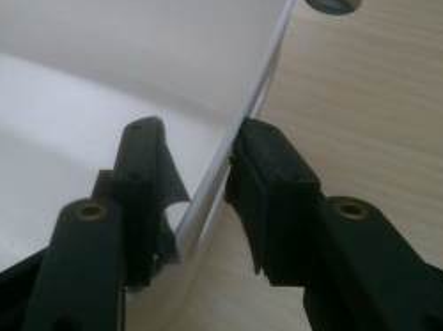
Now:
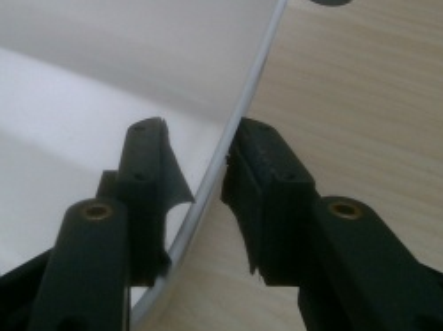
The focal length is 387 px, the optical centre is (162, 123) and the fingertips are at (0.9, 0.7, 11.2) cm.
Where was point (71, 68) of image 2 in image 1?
[87, 75]
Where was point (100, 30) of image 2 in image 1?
[114, 39]
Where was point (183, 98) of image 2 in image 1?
[190, 102]
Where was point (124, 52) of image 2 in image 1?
[138, 59]
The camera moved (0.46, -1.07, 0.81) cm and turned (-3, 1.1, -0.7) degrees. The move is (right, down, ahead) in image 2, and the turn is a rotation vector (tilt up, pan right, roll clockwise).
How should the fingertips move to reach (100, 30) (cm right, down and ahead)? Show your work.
Same point in image 1: (114, 39)
Lens distortion: small
Without the rotation = (114, 39) rotated by (3, -1.1, 0.7) degrees = (107, 17)
Shift in y = 17 − 30 = -13 px
Pixels from centre = 17 − 123 = -106 px
Depth = (focal length × move down − pixels from centre × move ahead) / shift = (387 × (-1.07) − (-106) × 0.81) / (-13) = (-414.09 − (-85.86)) / (-13) = -328.23 / (-13) = 25.2 cm
Right of the camera = (x − centre x) × depth / focal length = (100 − 162) × 25.2 / 387 = -4.0 cm
Down from the camera = (y − centre y) × depth / focal length = (30 − 123) × 25.2 / 387 = -6.1 cm
Offset = (right, down, depth) − fingertips = (-4.0, -6.1, 25.2) − (0.9, 0.7, 11.2) = (-4.9, -6.8, 14.0) cm
If I closed now, would that point be between the fingertips? no
